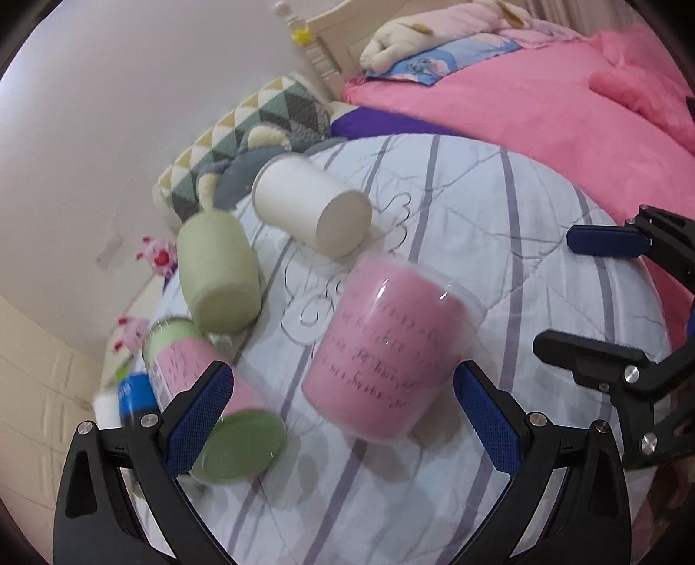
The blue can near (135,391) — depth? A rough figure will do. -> I'd say 16 cm.
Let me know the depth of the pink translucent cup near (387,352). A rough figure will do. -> Approximately 9 cm.
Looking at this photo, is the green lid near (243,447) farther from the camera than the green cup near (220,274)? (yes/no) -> no
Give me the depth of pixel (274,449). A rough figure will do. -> 14 cm from the camera.
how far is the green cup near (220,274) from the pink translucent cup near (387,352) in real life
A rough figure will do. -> About 15 cm, straight-line.
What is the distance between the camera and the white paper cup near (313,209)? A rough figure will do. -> It's roughly 17 cm from the lens.
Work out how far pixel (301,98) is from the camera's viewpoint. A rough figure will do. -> The camera is 76 cm from pixel (301,98).
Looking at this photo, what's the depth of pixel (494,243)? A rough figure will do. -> Its depth is about 15 cm.
